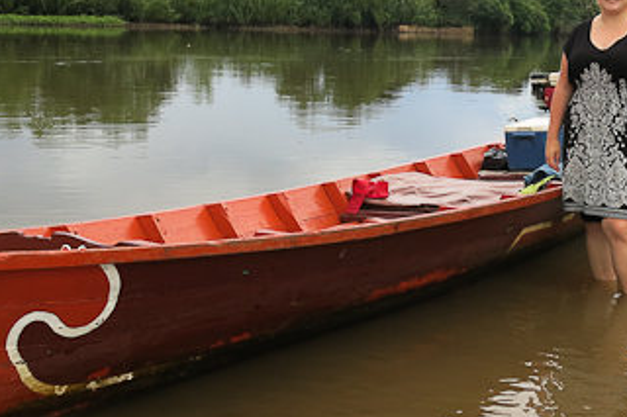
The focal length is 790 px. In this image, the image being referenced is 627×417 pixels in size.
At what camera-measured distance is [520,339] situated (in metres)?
5.12

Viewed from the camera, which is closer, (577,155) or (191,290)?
(191,290)

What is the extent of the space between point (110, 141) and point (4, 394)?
28.4 ft

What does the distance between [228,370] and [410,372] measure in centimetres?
104

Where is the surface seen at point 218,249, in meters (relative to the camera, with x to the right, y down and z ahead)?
(-0.45, 0.20, 3.96)

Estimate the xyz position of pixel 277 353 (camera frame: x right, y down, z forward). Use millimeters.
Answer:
(-206, 868, 4874)

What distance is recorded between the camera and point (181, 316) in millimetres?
4116

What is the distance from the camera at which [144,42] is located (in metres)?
43.6

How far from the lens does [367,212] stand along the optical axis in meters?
5.93

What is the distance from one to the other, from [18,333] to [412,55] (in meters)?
38.5

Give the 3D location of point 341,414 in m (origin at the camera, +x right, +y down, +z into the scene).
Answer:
(0.16, 1.06, 4.18)

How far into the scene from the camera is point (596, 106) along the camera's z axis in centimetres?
468

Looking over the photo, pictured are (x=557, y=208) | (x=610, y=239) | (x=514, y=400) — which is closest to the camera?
(x=514, y=400)

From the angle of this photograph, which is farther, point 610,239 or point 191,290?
point 610,239

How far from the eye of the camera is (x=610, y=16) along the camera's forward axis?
460 cm

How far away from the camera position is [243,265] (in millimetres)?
4168

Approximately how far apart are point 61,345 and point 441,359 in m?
2.20

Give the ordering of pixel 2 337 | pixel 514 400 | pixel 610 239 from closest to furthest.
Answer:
pixel 2 337 < pixel 514 400 < pixel 610 239

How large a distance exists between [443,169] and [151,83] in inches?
579

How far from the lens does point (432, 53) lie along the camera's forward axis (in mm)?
43823

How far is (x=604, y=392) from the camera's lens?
433cm

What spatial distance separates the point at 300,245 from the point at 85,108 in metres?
12.2

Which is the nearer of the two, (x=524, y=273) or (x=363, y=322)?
(x=363, y=322)
